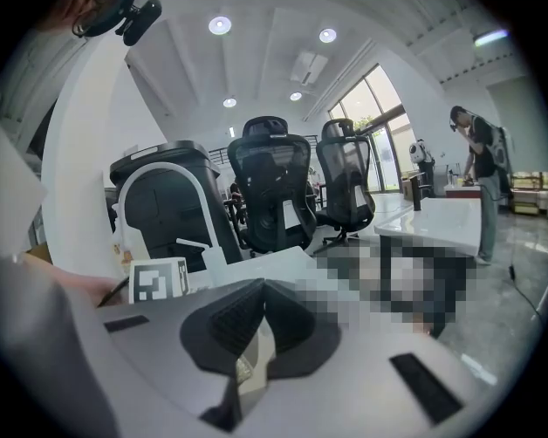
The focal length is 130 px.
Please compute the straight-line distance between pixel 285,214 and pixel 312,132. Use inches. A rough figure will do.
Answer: 235 in.
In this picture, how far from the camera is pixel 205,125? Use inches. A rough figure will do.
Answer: 158 in.
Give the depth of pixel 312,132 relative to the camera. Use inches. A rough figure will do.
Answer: 199 in.
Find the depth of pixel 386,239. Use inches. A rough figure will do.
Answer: 18 in.
